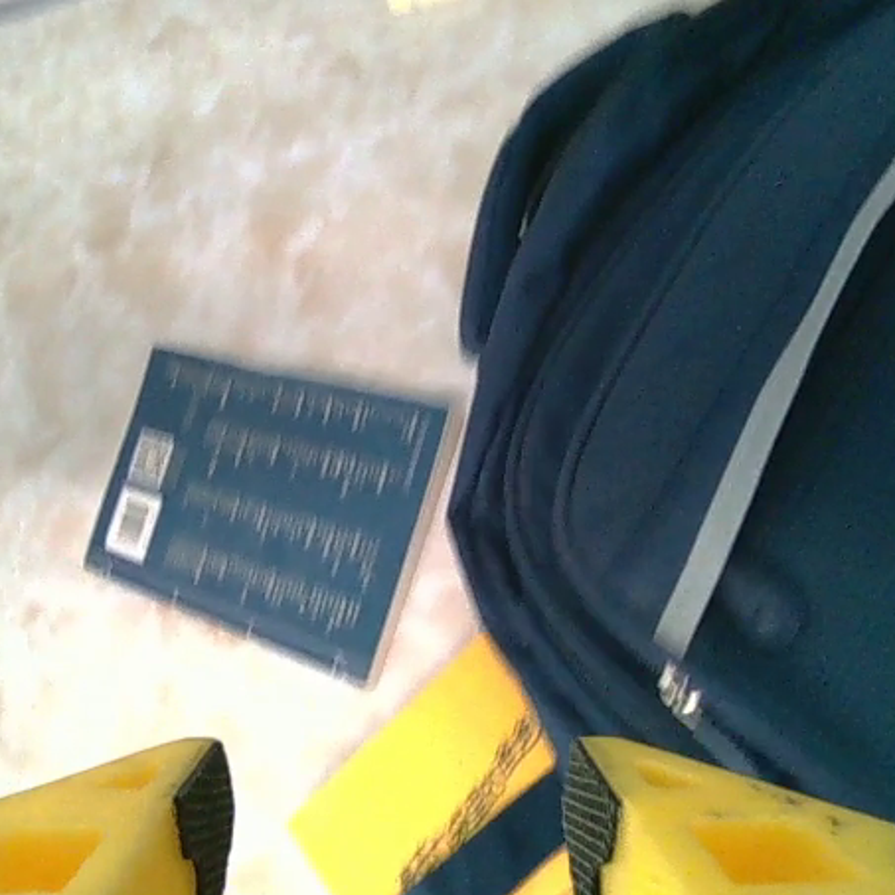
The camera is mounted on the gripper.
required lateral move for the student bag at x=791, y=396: Right
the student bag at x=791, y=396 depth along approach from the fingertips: 5 in
